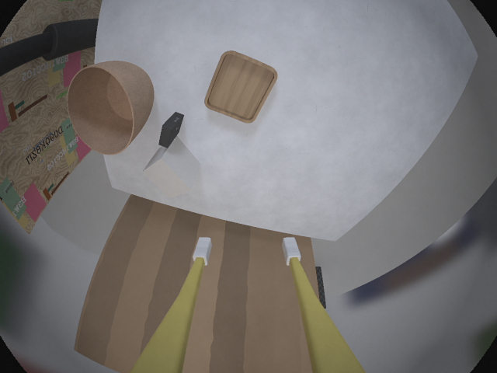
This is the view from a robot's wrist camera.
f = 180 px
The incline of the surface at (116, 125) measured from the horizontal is 72°.
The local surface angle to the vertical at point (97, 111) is 14°.
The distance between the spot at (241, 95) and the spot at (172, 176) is 178 millimeters.
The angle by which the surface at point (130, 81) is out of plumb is 2°.
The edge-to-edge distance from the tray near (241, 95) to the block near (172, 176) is 93 millimeters.
